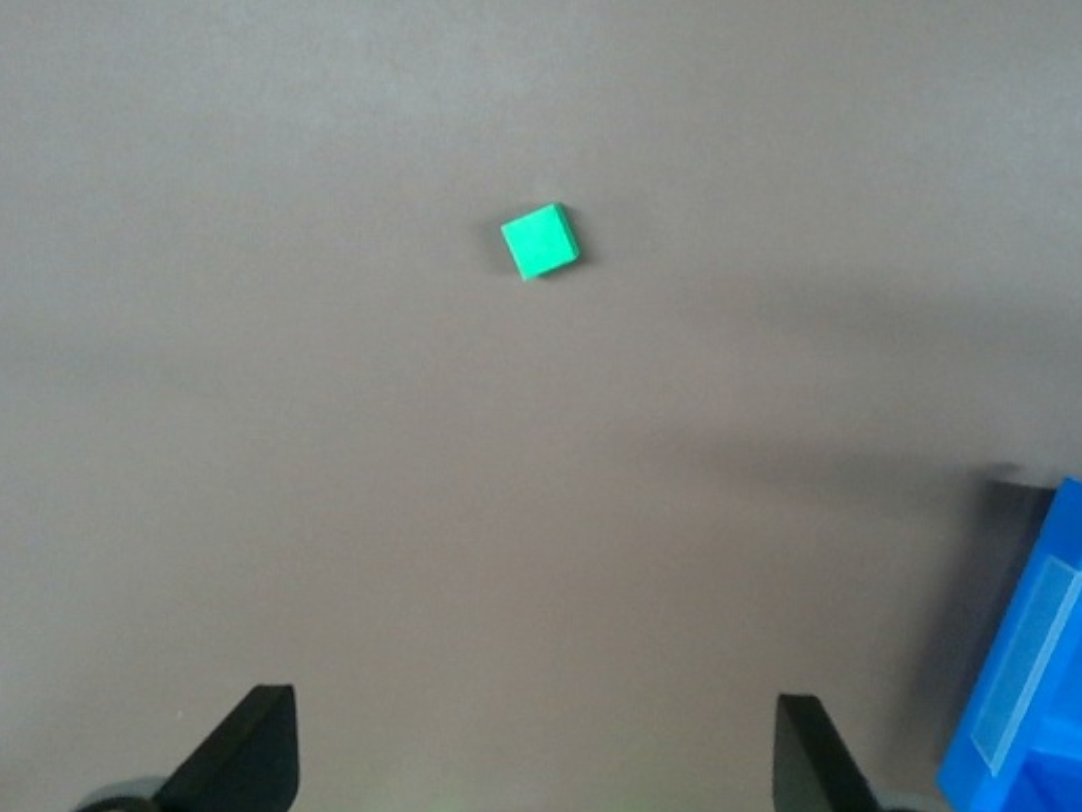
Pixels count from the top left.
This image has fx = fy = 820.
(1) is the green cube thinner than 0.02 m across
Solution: No.
